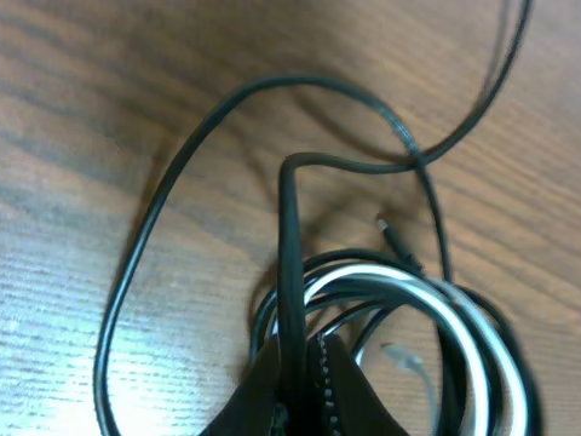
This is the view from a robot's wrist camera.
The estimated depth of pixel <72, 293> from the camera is fifteen centimetres.
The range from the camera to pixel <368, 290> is seventeen centimetres.
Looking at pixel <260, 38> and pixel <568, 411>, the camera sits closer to pixel <260, 38>.
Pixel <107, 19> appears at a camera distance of fourteen centimetres.
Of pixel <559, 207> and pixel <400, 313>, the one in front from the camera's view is pixel <400, 313>.
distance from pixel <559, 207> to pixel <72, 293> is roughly twenty-eight centimetres
